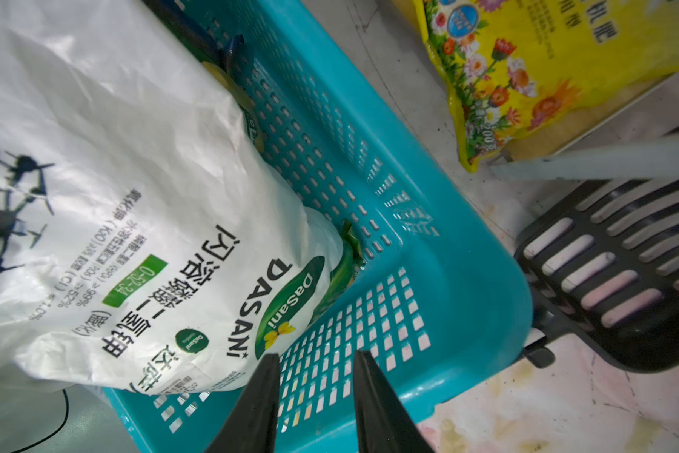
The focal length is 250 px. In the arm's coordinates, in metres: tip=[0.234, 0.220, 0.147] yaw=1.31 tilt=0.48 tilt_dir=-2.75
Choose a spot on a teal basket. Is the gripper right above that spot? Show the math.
Teal basket: pixel (438, 338)
Where the gripper would land: (360, 271)
Offset right in the image: about 0.050 m
Offset up in the image: about -0.004 m
Image right, in the arm's axes = (cos(yaw), sin(yaw)) = (cos(1.31), sin(1.31)) = (0.258, 0.966)
Image up, in the arm's axes = (-sin(yaw), cos(yaw)) = (-0.966, 0.258)
Move = offset right * image right + offset up * image up = 0.050 * (0.258, 0.966) + (-0.004) * (-0.966, 0.258) = (0.017, 0.047) m
Target = tip + move = (0.234, 0.220) + (0.017, 0.047) = (0.251, 0.267) m
Distance to move = sqrt(0.017^2 + 0.047^2) = 0.050 m
Lined up (within 0.02 m)? 0.050 >= 0.02, so no
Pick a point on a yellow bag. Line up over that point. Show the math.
Yellow bag: pixel (529, 60)
Where the gripper would land: (360, 271)
Offset right in the image: about 0.089 m
Offset up in the image: about 0.124 m
Image right, in the arm's axes = (cos(yaw), sin(yaw)) = (cos(1.31), sin(1.31)) = (0.258, 0.966)
Image up, in the arm's axes = (-sin(yaw), cos(yaw)) = (-0.966, 0.258)
Move = offset right * image right + offset up * image up = 0.089 * (0.258, 0.966) + 0.124 * (-0.966, 0.258) = (-0.097, 0.118) m
Target = tip + move = (0.234, 0.220) + (-0.097, 0.118) = (0.137, 0.338) m
Distance to move = sqrt((-0.097)^2 + 0.118^2) = 0.153 m
Lined up before moving (within 0.02 m)? 0.153 >= 0.02, so no
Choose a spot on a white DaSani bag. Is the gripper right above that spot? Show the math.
White DaSani bag: pixel (147, 260)
Where the gripper would land: (360, 271)
Offset right in the image: about -0.077 m
Offset up in the image: about 0.033 m
Image right, in the arm's axes = (cos(yaw), sin(yaw)) = (cos(1.31), sin(1.31)) = (0.258, 0.966)
Image up, in the arm's axes = (-sin(yaw), cos(yaw)) = (-0.966, 0.258)
Move = offset right * image right + offset up * image up = -0.077 * (0.258, 0.966) + 0.033 * (-0.966, 0.258) = (-0.052, -0.066) m
Target = tip + move = (0.234, 0.220) + (-0.052, -0.066) = (0.182, 0.154) m
Distance to move = sqrt((-0.052)^2 + (-0.066)^2) = 0.084 m
Lined up (within 0.02 m)? 0.084 >= 0.02, so no
